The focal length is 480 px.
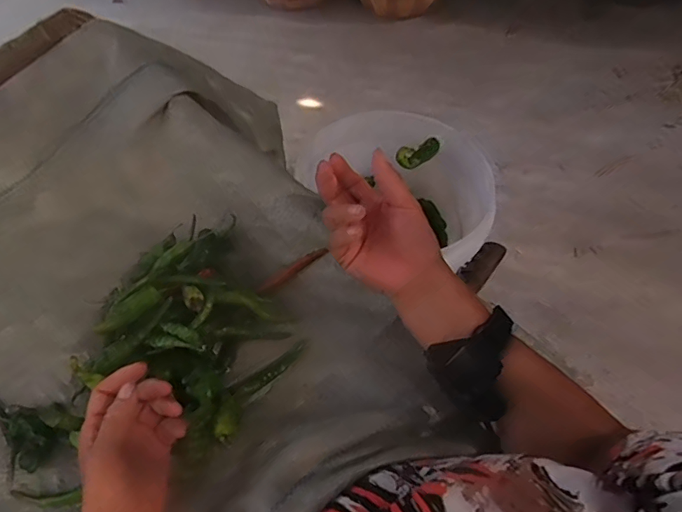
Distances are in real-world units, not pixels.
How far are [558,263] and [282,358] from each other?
903 mm

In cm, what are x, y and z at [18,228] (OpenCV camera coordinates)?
(-37.7, -3.2, 52.4)

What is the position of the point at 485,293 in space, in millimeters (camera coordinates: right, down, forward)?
(314, 86, 1115)

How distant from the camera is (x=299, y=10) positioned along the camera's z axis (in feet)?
5.95

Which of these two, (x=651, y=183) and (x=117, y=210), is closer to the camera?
(x=117, y=210)

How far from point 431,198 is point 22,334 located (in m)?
0.58

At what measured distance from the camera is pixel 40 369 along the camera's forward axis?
1.490ft

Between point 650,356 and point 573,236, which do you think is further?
point 573,236

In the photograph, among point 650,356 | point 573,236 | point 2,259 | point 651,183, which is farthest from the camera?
point 651,183

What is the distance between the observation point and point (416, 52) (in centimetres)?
166.8

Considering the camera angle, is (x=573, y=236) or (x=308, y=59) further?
(x=308, y=59)

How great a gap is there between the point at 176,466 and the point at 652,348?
101.7cm

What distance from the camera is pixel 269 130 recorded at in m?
0.74

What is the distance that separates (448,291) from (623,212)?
3.431 ft

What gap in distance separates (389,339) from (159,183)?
314mm

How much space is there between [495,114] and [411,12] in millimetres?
450

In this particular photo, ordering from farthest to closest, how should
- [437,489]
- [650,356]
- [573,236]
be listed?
[573,236] > [650,356] > [437,489]

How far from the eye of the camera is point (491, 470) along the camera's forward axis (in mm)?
307

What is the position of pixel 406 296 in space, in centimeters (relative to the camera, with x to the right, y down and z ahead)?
(5.4, 3.6, 42.9)

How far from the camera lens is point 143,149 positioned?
1.791ft

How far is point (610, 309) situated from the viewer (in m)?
1.11

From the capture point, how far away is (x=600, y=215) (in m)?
1.27

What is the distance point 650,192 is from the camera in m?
1.35
